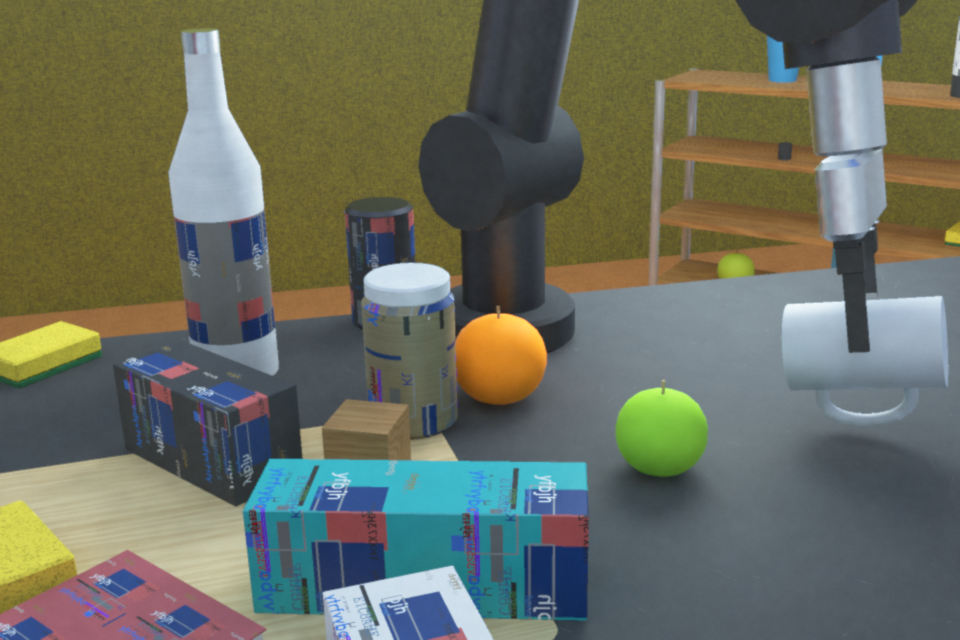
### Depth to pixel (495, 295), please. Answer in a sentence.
It's about 1.021 m away.

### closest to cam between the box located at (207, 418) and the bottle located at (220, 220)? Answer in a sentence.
That's the box.

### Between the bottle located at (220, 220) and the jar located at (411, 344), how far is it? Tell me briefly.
0.211 m or so.

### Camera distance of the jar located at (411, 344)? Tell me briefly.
Roughly 0.834 m from the viewpoint.

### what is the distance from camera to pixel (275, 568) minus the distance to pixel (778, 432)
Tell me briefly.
Something like -0.220 m.

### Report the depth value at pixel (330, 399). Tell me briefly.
Maybe 0.943 m.

